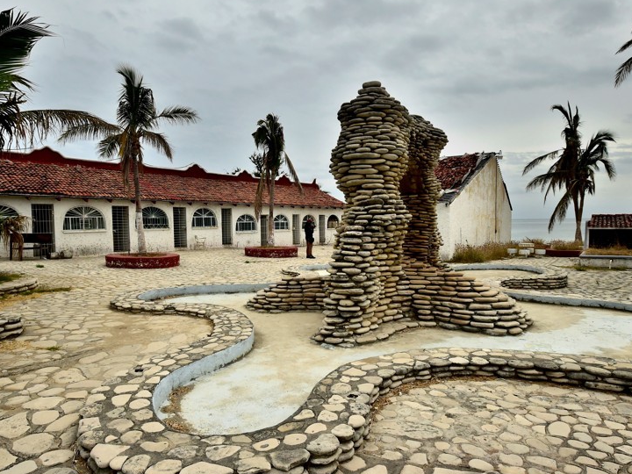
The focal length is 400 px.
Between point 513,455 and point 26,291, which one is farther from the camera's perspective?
point 26,291

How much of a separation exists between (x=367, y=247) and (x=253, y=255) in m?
14.6

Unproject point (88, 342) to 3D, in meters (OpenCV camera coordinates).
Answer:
(-3.41, 1.59, 5.98)

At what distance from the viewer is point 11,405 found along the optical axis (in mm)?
3942

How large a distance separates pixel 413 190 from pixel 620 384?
525 cm

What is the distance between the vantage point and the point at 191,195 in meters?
23.1

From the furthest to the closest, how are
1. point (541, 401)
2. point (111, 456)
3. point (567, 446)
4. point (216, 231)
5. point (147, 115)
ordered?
point (216, 231)
point (147, 115)
point (541, 401)
point (567, 446)
point (111, 456)

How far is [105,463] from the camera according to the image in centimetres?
285

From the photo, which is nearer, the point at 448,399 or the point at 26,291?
the point at 448,399

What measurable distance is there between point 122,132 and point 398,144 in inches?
518

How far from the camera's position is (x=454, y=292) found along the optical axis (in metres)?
7.30

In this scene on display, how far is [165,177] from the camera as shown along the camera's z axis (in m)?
24.2

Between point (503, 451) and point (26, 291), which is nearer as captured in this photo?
point (503, 451)

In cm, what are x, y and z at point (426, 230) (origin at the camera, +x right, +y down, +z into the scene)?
(243, -14, 876)

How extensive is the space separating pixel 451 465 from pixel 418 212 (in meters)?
6.30

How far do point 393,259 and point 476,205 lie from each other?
17.6 m

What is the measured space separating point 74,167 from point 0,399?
65.6 ft

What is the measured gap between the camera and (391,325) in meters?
7.03

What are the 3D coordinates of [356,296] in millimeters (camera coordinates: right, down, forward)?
(664, 966, 6437)

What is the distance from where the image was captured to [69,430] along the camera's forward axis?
3531 millimetres

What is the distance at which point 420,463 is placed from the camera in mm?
3167

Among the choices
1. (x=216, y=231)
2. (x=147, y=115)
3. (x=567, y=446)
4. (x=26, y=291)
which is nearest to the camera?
(x=567, y=446)

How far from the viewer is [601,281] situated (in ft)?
41.4
